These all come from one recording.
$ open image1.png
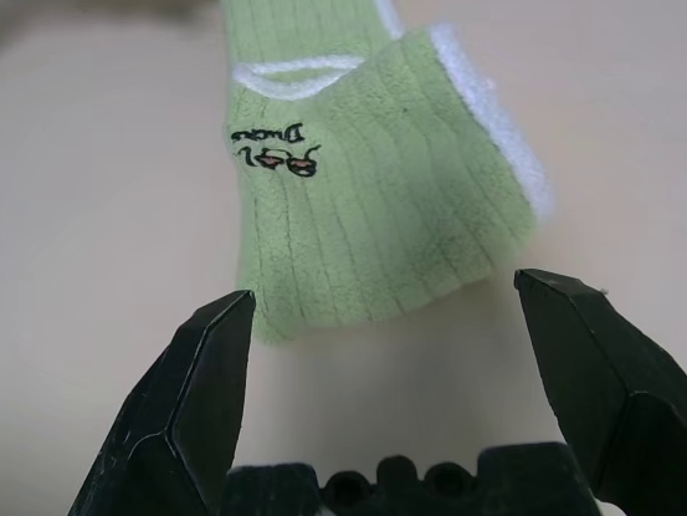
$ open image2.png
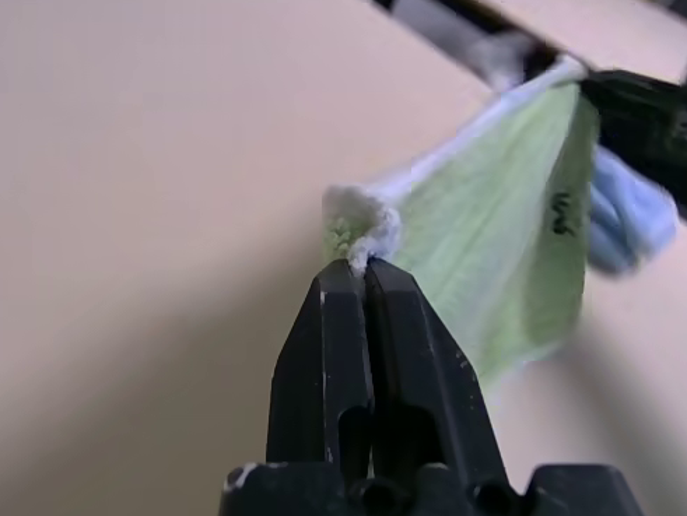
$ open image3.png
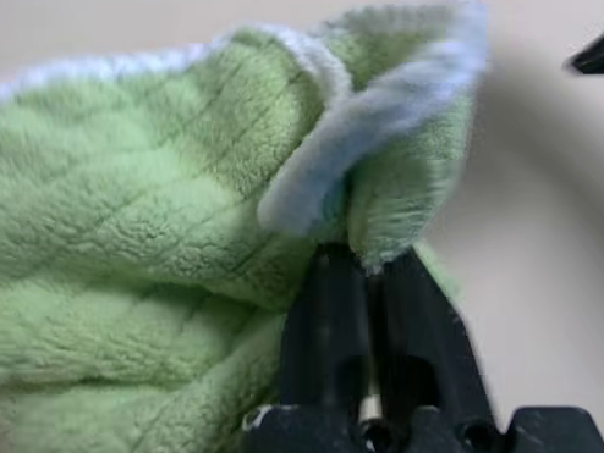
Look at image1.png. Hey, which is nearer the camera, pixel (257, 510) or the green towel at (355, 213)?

pixel (257, 510)

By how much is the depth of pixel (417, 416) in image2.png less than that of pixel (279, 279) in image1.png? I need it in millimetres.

107 millimetres

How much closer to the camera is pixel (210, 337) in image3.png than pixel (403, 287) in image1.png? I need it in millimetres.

63 millimetres

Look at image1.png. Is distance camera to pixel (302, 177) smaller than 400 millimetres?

yes

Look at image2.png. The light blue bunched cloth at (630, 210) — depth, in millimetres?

557 millimetres

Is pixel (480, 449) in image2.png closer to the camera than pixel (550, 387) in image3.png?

yes

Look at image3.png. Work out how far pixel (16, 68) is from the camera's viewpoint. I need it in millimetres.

193 millimetres

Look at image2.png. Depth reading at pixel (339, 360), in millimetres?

92 millimetres

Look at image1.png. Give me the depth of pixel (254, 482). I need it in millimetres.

65 millimetres

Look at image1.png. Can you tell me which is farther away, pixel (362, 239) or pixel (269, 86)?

pixel (269, 86)

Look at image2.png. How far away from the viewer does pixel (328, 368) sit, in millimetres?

90 millimetres

